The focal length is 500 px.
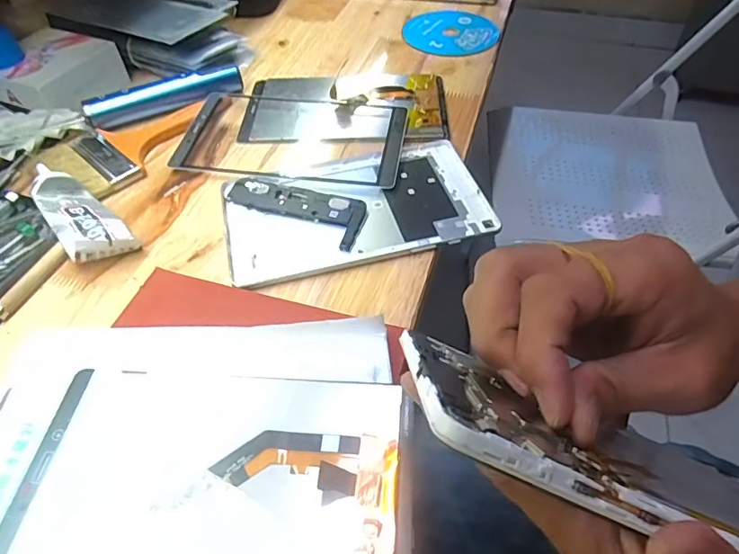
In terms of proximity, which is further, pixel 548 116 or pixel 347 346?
pixel 548 116

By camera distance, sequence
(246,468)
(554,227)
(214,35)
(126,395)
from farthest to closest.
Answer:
(554,227)
(214,35)
(126,395)
(246,468)

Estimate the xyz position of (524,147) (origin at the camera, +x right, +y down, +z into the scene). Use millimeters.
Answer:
(272, -227, 879)

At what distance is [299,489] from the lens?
0.831 ft

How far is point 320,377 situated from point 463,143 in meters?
0.275

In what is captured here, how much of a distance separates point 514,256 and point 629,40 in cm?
198.3

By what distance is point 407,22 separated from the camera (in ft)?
1.999

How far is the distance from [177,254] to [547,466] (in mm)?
327

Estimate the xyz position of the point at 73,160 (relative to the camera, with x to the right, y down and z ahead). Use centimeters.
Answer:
(-26.0, -10.2, 43.9)

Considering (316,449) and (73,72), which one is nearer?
(316,449)

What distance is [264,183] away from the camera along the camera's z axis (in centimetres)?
42.5

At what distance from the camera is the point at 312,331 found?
1.014 ft

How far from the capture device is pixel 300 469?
0.260m

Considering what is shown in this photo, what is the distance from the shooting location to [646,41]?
5.799 ft

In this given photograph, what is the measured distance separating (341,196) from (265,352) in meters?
0.164

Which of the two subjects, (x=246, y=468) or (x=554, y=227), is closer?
(x=246, y=468)

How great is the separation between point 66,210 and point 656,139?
943 millimetres

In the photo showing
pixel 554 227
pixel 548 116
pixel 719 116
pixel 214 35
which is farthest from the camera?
pixel 719 116

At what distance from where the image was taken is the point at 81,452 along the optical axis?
26.9 centimetres

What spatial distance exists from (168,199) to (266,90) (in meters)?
0.172

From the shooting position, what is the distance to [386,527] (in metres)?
0.240

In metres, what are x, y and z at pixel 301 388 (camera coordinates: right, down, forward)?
(-0.039, 0.065, 0.290)

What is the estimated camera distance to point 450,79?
534 millimetres
